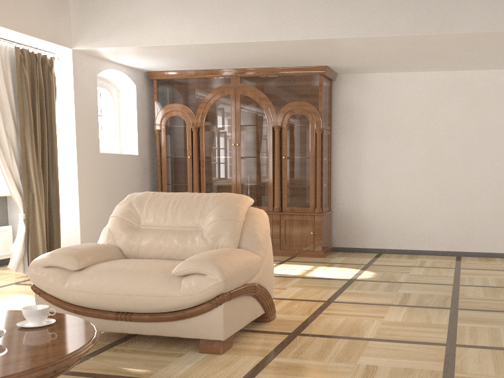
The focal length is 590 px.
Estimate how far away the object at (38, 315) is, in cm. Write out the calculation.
Opposite edges: (23, 315), (55, 311)
Actual size ≈ 13.7 cm
Size in pixels = √((55 - 23)² + (315 - 311)²) = 32 px
Distance from the camera = focal length · actual size / size in pixels = 590 · 13.7 / 32 = 252.6 cm
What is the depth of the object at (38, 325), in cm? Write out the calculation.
Opposite edges: (16, 324), (55, 322)
Actual size ≈ 16.6 cm
Size in pixels = √((55 - 16)² + (324 - 322)²) = 39 px
Distance from the camera = focal length · actual size / size in pixels = 590 · 16.6 / 39 = 251.1 cm
